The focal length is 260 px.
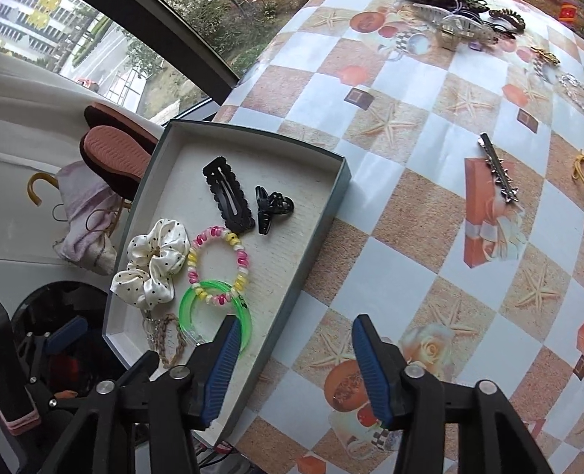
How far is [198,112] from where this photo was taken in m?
0.850

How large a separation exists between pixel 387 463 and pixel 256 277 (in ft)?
0.720

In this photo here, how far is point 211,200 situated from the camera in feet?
0.848

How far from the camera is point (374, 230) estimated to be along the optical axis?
0.671ft

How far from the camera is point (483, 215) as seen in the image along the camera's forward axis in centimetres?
17.3

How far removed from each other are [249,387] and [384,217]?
186 millimetres

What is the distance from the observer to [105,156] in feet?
1.269

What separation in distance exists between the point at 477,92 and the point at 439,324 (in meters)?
0.226

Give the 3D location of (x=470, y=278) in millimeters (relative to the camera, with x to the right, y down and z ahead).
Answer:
(141, 30, 171)

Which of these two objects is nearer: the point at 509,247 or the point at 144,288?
the point at 509,247

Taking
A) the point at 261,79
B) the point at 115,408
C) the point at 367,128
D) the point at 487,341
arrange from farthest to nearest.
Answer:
1. the point at 261,79
2. the point at 367,128
3. the point at 487,341
4. the point at 115,408

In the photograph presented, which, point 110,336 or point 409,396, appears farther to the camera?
point 110,336

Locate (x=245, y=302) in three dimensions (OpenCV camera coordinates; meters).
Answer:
(-0.042, 0.059, 0.229)

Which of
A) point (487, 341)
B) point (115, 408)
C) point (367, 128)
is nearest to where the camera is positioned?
point (115, 408)

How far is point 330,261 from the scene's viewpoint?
214mm

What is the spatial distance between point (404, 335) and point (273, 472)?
20.5 cm

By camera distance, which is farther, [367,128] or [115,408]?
[367,128]

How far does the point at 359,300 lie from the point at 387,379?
0.139 metres

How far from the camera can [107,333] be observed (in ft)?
0.894

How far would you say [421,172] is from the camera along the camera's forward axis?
19.7cm

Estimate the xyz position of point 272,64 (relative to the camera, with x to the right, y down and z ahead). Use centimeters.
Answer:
(-2.4, -20.8, 26.6)

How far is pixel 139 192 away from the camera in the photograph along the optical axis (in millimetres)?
263

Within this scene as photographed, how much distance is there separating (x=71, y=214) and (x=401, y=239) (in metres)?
0.650
